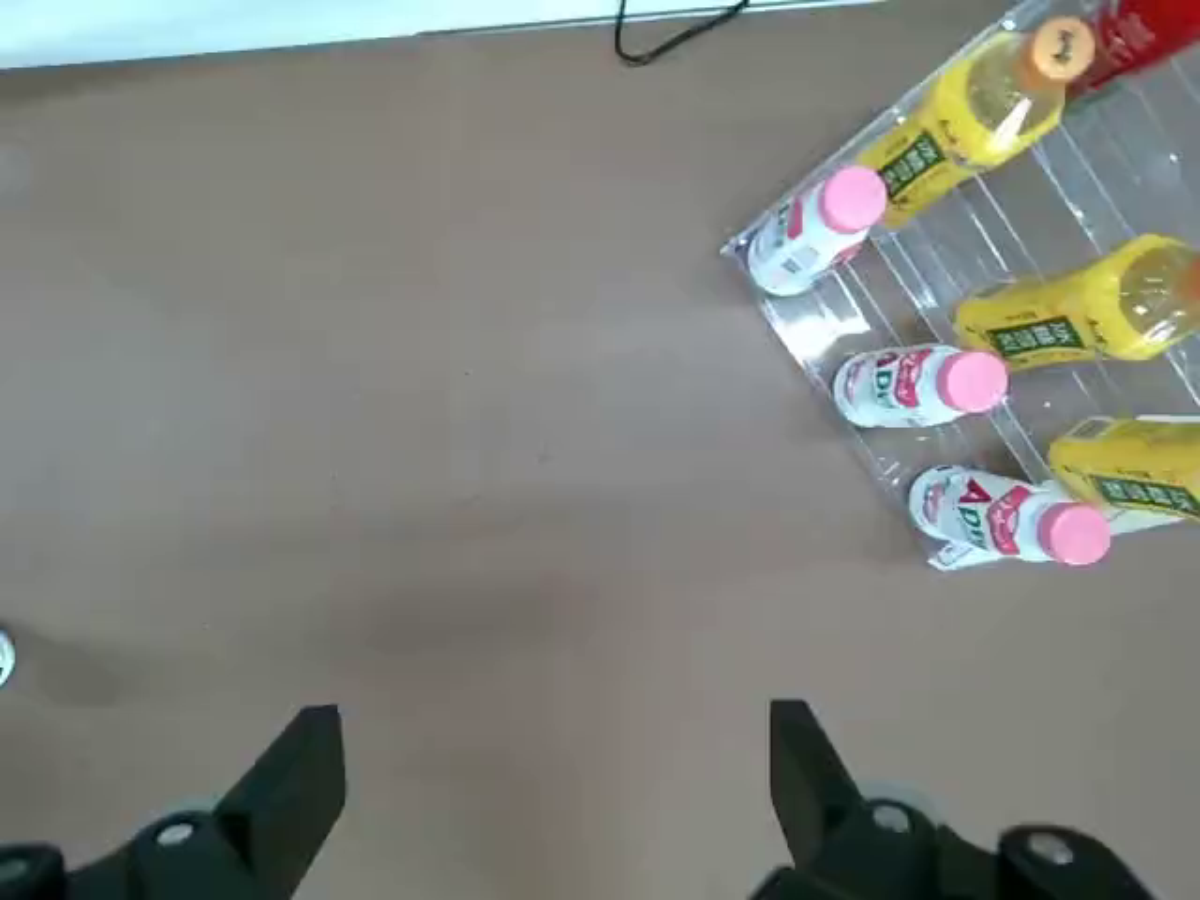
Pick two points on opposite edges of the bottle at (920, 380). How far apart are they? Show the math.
Actual span ≈ 5.7 cm
Endpoints: (920, 345), (920, 426)
Span in pixels = 426 - 345 = 81 px
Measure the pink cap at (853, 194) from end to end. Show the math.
Actual span ≈ 4.1 cm
Endpoints: (853, 165), (853, 233)
Span in pixels = 233 - 165 = 68 px
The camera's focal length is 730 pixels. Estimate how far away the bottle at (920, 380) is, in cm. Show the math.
Depth = focal length * actual span / span in pixels = 730 * 5.7 / 81 = 51.4 cm
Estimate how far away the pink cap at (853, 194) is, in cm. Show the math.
Depth = focal length * actual span / span in pixels = 730 * 4.1 / 68 = 44.0 cm
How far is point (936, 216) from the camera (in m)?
0.638
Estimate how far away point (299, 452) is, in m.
0.662
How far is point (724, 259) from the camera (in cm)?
65.3
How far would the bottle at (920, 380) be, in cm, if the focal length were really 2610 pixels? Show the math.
Depth = focal length * actual span / span in pixels = 2610 * 5.7 / 81 = 183.7 cm
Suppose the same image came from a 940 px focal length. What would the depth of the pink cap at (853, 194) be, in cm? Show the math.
Depth = focal length * actual span / span in pixels = 940 * 4.1 / 68 = 56.7 cm
